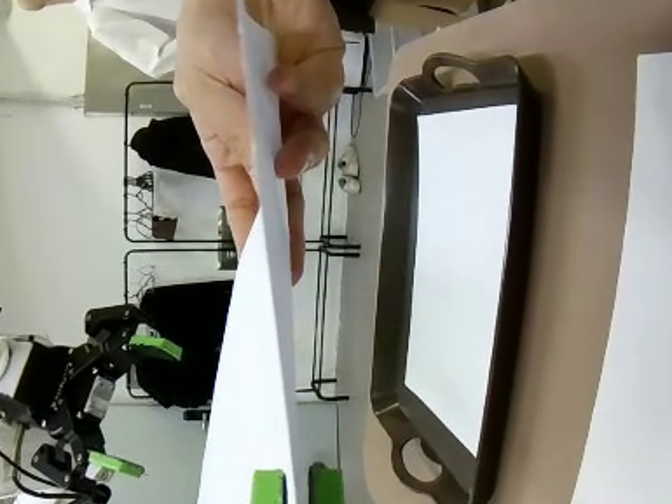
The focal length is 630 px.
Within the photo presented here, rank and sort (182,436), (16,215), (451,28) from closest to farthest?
(451,28)
(16,215)
(182,436)

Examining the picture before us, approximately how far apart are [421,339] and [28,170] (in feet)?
12.872

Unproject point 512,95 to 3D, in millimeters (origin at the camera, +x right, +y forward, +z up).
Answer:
(139, 477, 125)

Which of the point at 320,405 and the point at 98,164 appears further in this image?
the point at 320,405

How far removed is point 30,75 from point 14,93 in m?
0.159

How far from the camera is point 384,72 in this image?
147.25 inches

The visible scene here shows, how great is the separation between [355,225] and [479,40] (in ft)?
12.293

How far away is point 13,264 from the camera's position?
392.9cm

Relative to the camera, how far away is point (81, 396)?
1.509 ft

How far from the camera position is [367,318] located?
4016mm

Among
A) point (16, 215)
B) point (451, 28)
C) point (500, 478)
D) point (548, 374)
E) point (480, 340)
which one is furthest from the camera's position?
point (16, 215)

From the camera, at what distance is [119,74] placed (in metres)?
3.927

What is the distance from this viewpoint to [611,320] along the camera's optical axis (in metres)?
0.367

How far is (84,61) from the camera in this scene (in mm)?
3885

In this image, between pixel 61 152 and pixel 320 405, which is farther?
pixel 320 405

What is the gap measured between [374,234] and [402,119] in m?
3.218

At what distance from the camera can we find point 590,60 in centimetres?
38.6

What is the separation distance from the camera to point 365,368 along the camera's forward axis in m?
4.059

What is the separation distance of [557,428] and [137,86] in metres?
4.019

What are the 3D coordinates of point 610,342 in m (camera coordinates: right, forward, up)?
(0.172, 0.368, -0.053)

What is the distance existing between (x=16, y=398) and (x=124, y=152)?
3787 mm

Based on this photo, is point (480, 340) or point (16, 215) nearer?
point (480, 340)

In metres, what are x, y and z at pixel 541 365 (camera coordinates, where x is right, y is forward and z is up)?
(0.153, 0.444, -0.081)
